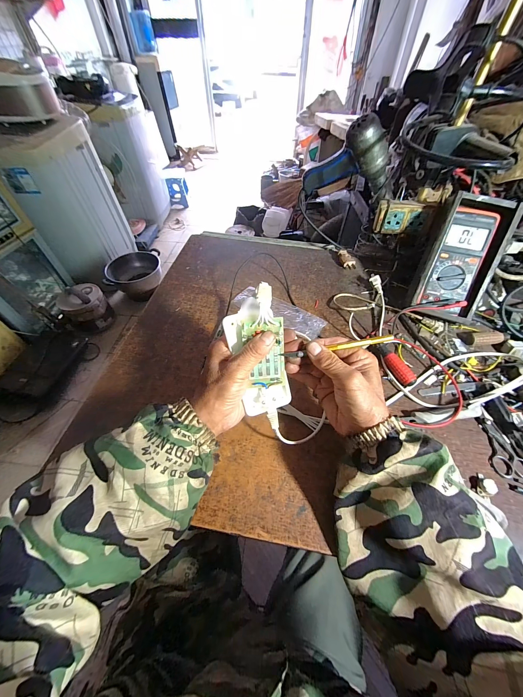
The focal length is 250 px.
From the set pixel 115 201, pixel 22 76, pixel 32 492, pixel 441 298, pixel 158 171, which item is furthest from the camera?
pixel 158 171

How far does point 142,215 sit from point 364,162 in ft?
6.735

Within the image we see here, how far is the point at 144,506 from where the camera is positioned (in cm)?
24.4

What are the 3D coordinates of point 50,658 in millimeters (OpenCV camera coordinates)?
(-164, 242, 197)

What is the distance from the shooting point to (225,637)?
0.417 meters

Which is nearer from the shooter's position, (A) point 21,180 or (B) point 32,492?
(B) point 32,492

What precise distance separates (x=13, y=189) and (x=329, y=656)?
6.137 feet

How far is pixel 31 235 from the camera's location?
1243 millimetres

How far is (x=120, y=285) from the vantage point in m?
1.609

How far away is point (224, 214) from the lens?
252.1 centimetres

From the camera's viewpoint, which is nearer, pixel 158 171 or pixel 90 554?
pixel 90 554

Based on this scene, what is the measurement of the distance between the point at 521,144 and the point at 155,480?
82.4cm

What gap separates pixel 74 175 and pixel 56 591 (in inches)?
66.14

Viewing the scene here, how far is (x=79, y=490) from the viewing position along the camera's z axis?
245mm

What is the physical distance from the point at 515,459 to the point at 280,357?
35.7 centimetres

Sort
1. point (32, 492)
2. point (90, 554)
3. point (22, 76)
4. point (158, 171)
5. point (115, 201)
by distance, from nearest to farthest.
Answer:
point (90, 554) → point (32, 492) → point (22, 76) → point (115, 201) → point (158, 171)

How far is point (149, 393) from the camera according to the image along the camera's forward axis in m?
0.383

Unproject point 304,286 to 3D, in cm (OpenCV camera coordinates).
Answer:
(9.3, -13.3, 54.6)

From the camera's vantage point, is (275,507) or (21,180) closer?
(275,507)

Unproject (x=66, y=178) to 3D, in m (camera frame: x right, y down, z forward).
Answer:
(-0.949, -0.826, 1.230)

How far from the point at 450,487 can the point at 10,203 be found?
1771 mm

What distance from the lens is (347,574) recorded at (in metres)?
0.269

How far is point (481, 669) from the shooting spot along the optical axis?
201 mm
